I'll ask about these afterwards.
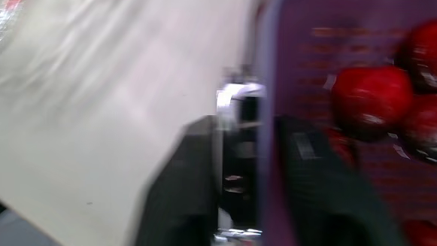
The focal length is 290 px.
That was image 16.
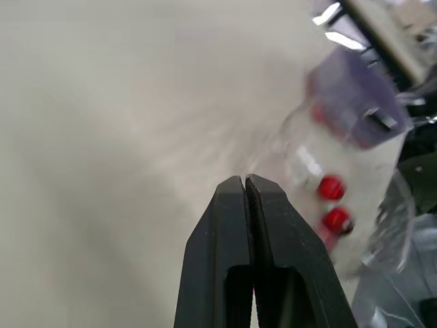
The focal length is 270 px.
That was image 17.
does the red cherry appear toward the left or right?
Right.
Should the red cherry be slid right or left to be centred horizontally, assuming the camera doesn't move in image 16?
Left.
